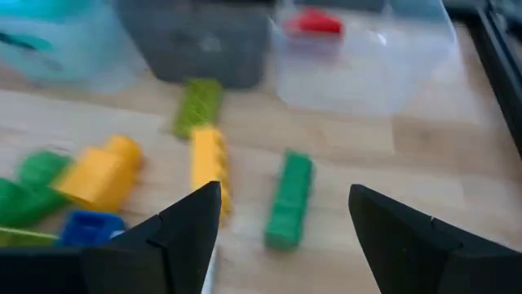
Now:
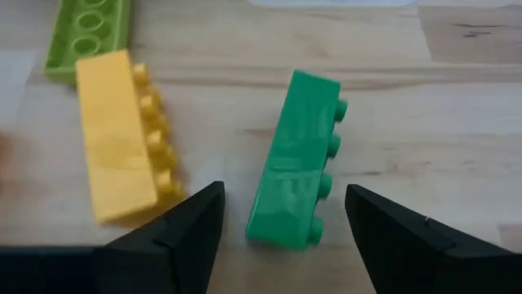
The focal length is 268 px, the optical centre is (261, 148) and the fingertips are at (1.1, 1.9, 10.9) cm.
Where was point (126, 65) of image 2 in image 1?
[211, 135]
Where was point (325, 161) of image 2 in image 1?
[304, 199]
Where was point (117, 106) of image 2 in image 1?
[208, 153]
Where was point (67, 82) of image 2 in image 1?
[177, 135]
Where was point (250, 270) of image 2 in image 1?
[265, 267]
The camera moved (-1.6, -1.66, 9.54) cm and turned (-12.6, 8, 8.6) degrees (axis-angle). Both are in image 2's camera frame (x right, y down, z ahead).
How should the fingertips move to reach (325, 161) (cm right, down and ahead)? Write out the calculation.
In image 1: (304, 199)
Lens distortion: small
Corrected for the turn = (304, 199) rotated by (12.6, -8, -8.6) degrees = (268, 135)
Shift in x = 268 - 325 = -57 px
Pixels from centre = 268 - 261 = 7 px
Depth = (focal length × move right - pixels from centre × move ahead) / shift = (268 × (-1.6) - 7 × 9.54) / (-57) = (-428.8 - 66.78) / (-57) = -495.58 / (-57) = 8.7 cm
Right of the camera = (x - centre x) × depth / focal length = (325 - 261) × 8.7 / 268 = 2.1 cm
Down from the camera = (y - centre y) × depth / focal length = (161 - 148) × 8.7 / 268 = 0.4 cm
Offset = (right, down, depth) - fingertips = (2.1, 0.4, 8.7) - (1.1, 1.9, 10.9) = (1.0, -1.5, -2.2) cm
Between the fingers? no
